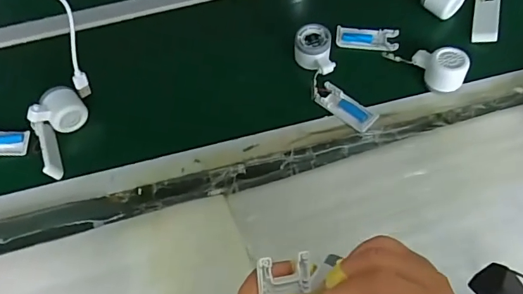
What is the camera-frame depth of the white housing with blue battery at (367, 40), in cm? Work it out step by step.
Opposite edges: (335, 39), (398, 43)
True size across the line of sight ≈ 10.8 cm
Size in the image = √((398 − 335)² + (43 − 39)²) = 63 px
Focal length ≈ 430 px
Depth = focal length × true size / size in the image = 430 × 10.8 / 63 = 73.7 cm
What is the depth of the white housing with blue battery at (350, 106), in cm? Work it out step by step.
Opposite edges: (317, 93), (368, 129)
True size across the line of sight ≈ 9.9 cm
Size in the image = √((368 − 317)² + (129 − 93)²) = 62 px
Depth = focal length × true size / size in the image = 430 × 9.9 / 62 = 68.7 cm
